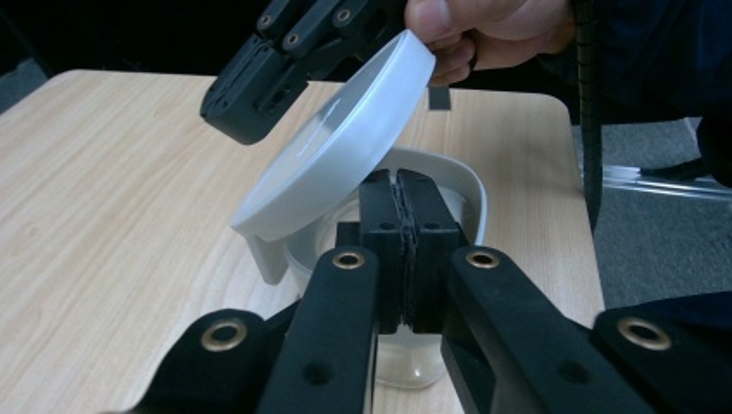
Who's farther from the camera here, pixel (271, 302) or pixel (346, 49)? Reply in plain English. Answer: In terms of distance to the camera, between pixel (271, 302) and pixel (346, 49) the larger belongs to pixel (271, 302).
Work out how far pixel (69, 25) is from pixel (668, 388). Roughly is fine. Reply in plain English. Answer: The direct distance between pixel (69, 25) and pixel (668, 388) works out to 53 inches.
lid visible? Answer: yes
